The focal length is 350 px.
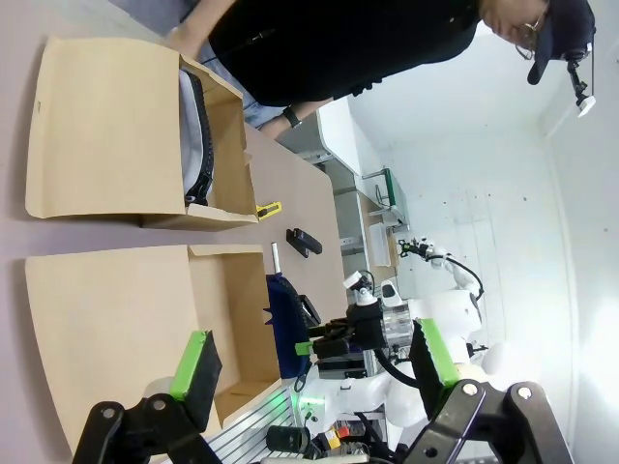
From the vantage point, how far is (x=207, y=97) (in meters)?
0.57

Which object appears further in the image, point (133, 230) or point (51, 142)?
point (133, 230)

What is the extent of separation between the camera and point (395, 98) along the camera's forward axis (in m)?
2.56

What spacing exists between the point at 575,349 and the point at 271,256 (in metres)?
3.16

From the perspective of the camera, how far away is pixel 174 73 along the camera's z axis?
416 mm

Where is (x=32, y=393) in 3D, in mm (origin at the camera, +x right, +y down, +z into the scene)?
(-281, 159, 249)

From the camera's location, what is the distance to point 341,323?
2.145ft

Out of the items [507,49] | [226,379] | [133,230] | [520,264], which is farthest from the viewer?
[520,264]

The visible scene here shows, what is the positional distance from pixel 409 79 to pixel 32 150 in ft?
8.34

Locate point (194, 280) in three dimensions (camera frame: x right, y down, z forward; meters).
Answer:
(-0.181, 0.069, 0.533)

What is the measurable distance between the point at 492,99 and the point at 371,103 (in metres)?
1.04

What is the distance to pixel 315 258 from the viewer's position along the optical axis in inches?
40.30

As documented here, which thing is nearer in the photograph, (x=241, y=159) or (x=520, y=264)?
(x=241, y=159)

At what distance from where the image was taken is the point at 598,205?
208.5 cm

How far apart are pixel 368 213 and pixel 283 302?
160.5cm

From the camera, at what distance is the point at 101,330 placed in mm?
306

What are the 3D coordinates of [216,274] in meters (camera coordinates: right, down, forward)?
(-0.159, 0.063, 0.584)

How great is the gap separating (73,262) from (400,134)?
3109mm

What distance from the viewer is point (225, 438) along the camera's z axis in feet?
2.31

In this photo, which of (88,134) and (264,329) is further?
(264,329)

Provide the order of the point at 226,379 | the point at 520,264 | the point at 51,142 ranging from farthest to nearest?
1. the point at 520,264
2. the point at 226,379
3. the point at 51,142

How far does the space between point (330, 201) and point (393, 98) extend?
173.4 cm

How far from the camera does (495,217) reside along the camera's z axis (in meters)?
2.83
